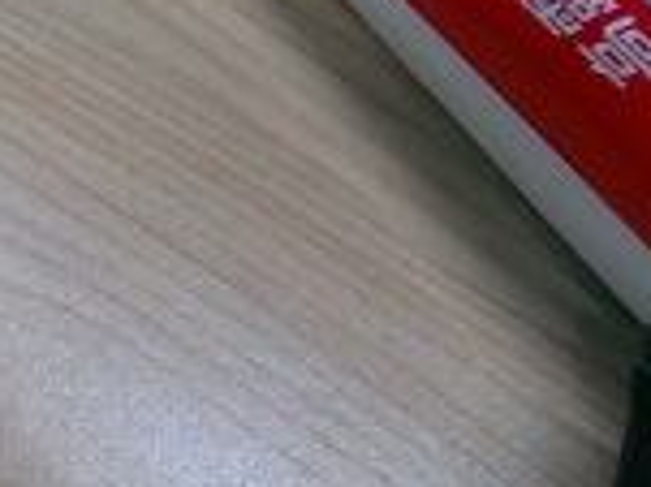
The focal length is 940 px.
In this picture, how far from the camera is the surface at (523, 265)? 12.4 cm
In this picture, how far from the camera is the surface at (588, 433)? 11.2 cm
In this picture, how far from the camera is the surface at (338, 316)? 11.6 cm
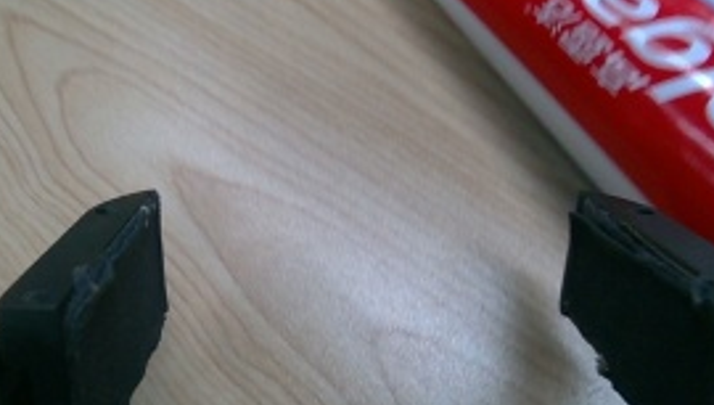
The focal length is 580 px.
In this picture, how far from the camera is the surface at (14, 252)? 12.0 cm
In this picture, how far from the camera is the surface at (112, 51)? 14.4 cm
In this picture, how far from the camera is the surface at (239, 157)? 13.1 cm
